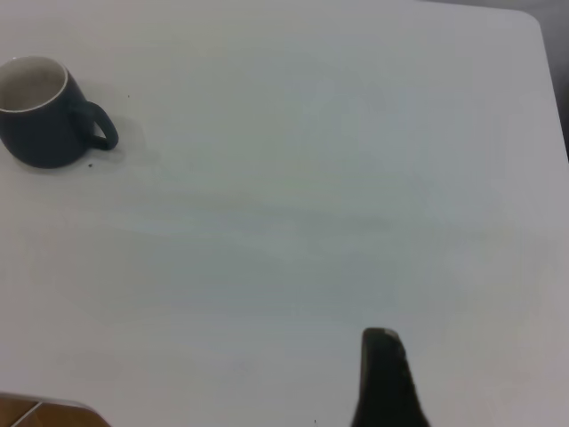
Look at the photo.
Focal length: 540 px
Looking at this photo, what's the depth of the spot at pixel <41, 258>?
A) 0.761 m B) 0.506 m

B)

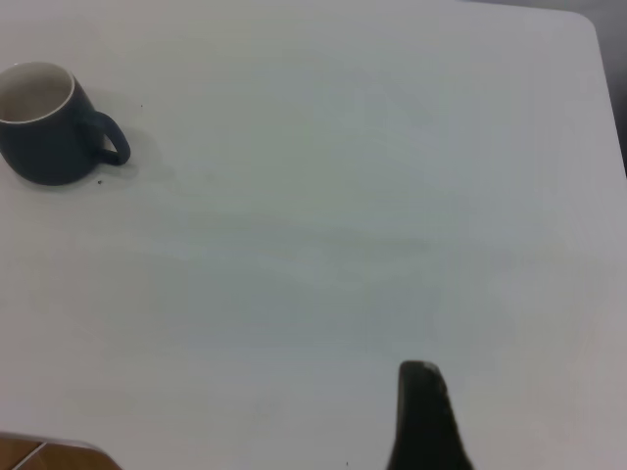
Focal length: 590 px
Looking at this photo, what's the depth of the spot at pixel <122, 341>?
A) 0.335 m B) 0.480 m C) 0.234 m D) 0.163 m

B)

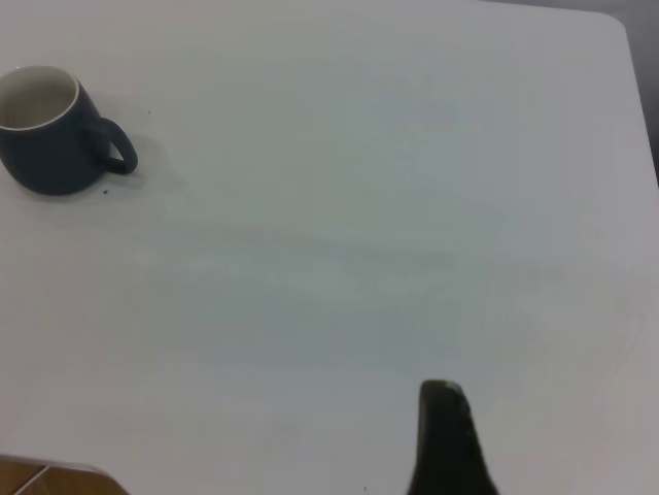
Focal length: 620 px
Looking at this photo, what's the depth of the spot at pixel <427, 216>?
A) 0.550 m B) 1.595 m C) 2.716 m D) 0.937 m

A)

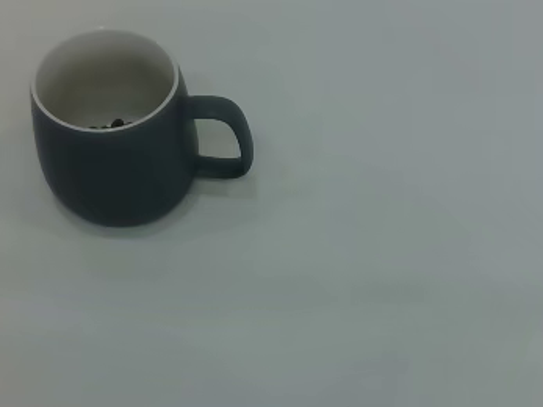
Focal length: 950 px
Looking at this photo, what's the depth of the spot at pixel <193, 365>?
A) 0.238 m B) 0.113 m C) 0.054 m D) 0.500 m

D)

